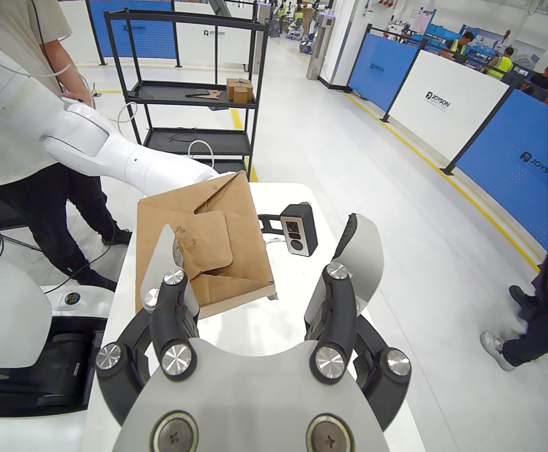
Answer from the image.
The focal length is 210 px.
> Who's farther from the camera here, the spot at pixel <210, 364> or the spot at pixel <410, 129>?
spot at pixel <410, 129>
> Judging from the image, how far is the spot at pixel <419, 366> from the spot at pixel <70, 319> (m)?
1.6
> Tell me if the spot at pixel <449, 16> is nearer to the camera than 2 m.
No.
> Say which is nearer to the lens: the spot at pixel <474, 147> or the spot at pixel <419, 366>.
spot at pixel <419, 366>
